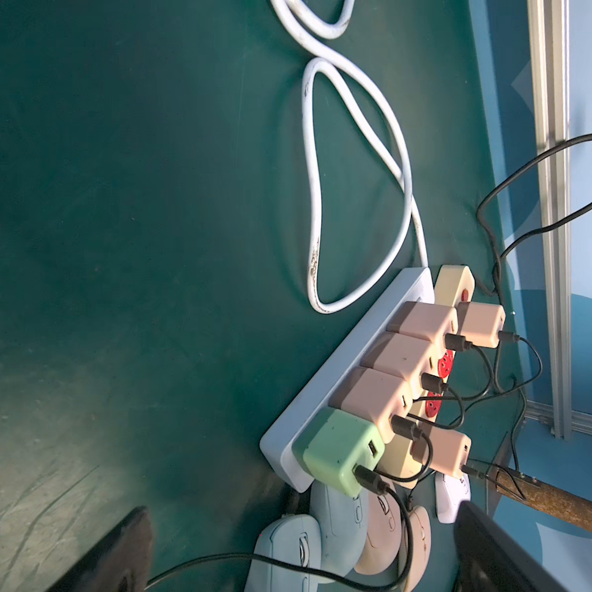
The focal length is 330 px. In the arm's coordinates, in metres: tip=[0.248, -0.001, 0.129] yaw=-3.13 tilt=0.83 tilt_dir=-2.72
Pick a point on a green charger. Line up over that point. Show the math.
Green charger: at (335, 448)
Going straight down, the gripper lands at: (147, 395)
Gap right in the picture ~ 0.086 m
Gap up in the picture ~ -0.040 m
Picture right, in the arm's axes = (cos(yaw), sin(yaw)) = (cos(-3.13), sin(-3.13)) = (-1.000, -0.012)
Picture up, in the arm's axes = (-sin(yaw), cos(yaw)) = (0.012, -1.000)
Move = gap right * picture right + gap up * picture up = 0.086 * (-1.000, -0.012) + (-0.040) * (0.012, -1.000) = (-0.086, 0.039) m
New position = tip + move = (0.248, -0.001) + (-0.086, 0.039) = (0.162, 0.038) m
Length of the move = sqrt((-0.086)**2 + 0.039**2) = 0.094 m
Lined up to begin with (within 0.02 m)? 0.094 >= 0.02, so no
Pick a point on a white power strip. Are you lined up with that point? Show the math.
White power strip: at (348, 348)
Going straight down, the gripper lands at: (147, 395)
Gap right in the picture ~ 0.148 m
Gap up in the picture ~ -0.001 m
Picture right, in the arm's axes = (cos(yaw), sin(yaw)) = (cos(-3.13), sin(-3.13)) = (-1.000, -0.012)
Picture up, in the arm's axes = (-sin(yaw), cos(yaw)) = (0.012, -1.000)
Move = gap right * picture right + gap up * picture up = 0.148 * (-1.000, -0.012) + (-0.001) * (0.012, -1.000) = (-0.148, -0.001) m
New position = tip + move = (0.248, -0.001) + (-0.148, -0.001) = (0.100, -0.002) m
Length of the move = sqrt((-0.148)**2 + (-0.001)**2) = 0.148 m
Lined up (within 0.02 m)? 0.148 >= 0.02, so no
